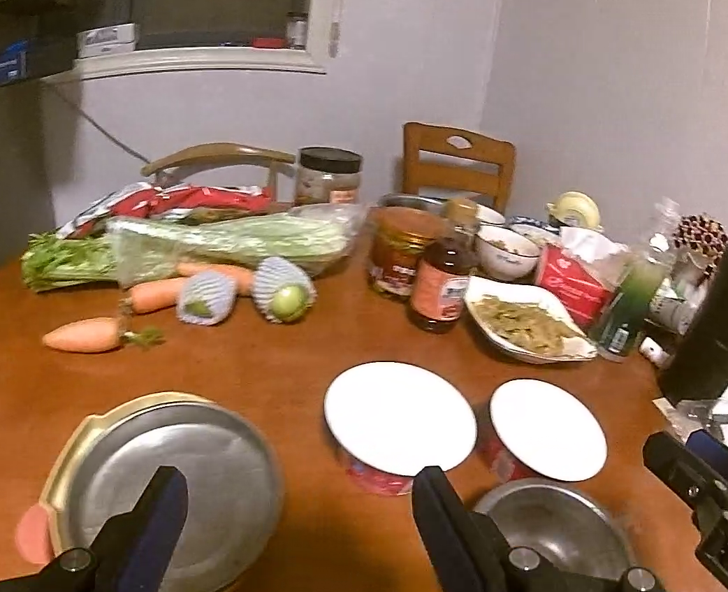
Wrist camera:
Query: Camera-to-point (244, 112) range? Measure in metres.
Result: 1.283
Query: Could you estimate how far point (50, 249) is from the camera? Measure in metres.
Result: 0.397
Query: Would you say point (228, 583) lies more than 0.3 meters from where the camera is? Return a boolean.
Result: False
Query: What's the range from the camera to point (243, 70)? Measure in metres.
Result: 1.202
